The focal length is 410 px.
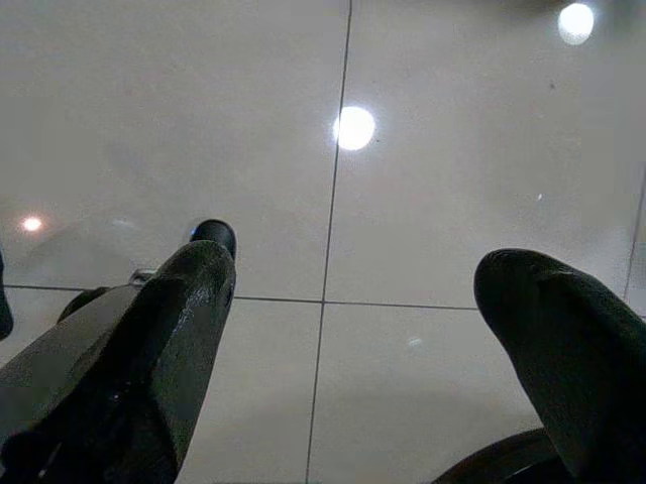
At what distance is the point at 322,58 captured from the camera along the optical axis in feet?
1.995

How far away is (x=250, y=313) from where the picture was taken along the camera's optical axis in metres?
0.645

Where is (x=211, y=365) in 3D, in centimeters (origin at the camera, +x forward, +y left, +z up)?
(8.9, 2.5, -2.8)

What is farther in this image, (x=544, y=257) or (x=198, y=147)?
(x=198, y=147)

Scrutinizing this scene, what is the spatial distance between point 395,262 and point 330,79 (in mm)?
304

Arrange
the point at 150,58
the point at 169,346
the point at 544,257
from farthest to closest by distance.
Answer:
1. the point at 150,58
2. the point at 544,257
3. the point at 169,346

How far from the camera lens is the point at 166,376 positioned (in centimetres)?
6.3

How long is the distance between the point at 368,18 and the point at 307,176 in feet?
0.847

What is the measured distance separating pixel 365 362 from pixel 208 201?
14.38 inches

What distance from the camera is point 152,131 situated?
0.577 m

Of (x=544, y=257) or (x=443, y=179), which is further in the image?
(x=443, y=179)

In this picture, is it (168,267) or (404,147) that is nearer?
(168,267)

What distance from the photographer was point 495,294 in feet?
0.312

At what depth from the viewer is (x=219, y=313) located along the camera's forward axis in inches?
3.57

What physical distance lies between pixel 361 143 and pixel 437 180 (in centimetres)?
14.0

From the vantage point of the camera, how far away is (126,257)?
58.9 centimetres

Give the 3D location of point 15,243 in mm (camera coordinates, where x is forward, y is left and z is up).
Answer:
(567, 430, -8)

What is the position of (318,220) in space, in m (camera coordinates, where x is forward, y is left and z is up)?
(0.634, 0.008, 0.028)

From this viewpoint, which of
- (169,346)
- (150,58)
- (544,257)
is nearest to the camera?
(169,346)

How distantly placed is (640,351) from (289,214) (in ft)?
1.888

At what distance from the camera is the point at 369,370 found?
685 mm

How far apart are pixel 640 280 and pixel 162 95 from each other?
86.8 centimetres

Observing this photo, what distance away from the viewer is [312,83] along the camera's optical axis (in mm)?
609
